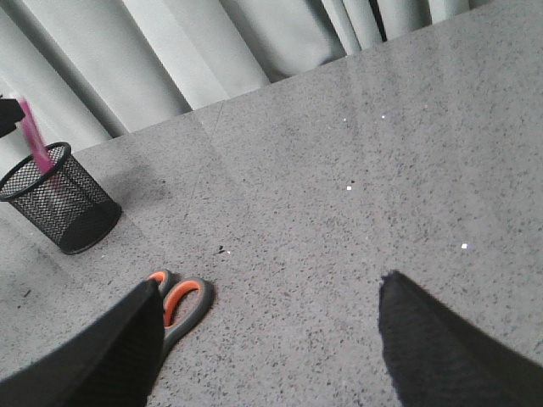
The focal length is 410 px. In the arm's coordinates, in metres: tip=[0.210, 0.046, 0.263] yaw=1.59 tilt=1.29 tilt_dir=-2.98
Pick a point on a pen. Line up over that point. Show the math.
Pen: at (38, 148)
Going straight down, the gripper lands: below the picture
Offset right in the picture ≈ -0.289 m
Offset up in the picture ≈ 0.321 m
Picture right, in the arm's axes = (cos(yaw), sin(yaw)) = (cos(1.59), sin(1.59)) = (-0.019, 1.000)
Picture up, in the arm's axes = (-sin(yaw), cos(yaw)) = (-1.000, -0.019)
Move = offset right × picture right + offset up × picture up = -0.289 × (-0.019, 1.000) + 0.321 × (-1.000, -0.019) = (-0.316, -0.295) m
New position = tip + move = (0.210, 0.046) + (-0.316, -0.295) = (-0.106, -0.249) m
Length of the move = √((-0.316)² + (-0.295)²) = 0.432 m
Lined up before the move (within 0.02 m)? 0.432 ≥ 0.02, so no
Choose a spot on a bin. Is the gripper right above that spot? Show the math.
Bin: at (59, 204)
Going straight down, the gripper lands: below the picture
Offset right in the picture ≈ -0.284 m
Offset up in the picture ≈ 0.274 m
Picture right, in the arm's axes = (cos(yaw), sin(yaw)) = (cos(1.59), sin(1.59)) = (-0.019, 1.000)
Picture up, in the arm's axes = (-sin(yaw), cos(yaw)) = (-1.000, -0.019)
Move = offset right × picture right + offset up × picture up = -0.284 × (-0.019, 1.000) + 0.274 × (-1.000, -0.019) = (-0.269, -0.289) m
New position = tip + move = (0.210, 0.046) + (-0.269, -0.289) = (-0.059, -0.243) m
Length of the move = √((-0.269)² + (-0.289)²) = 0.395 m
Lined up (within 0.02 m)? 0.395 ≥ 0.02, so no
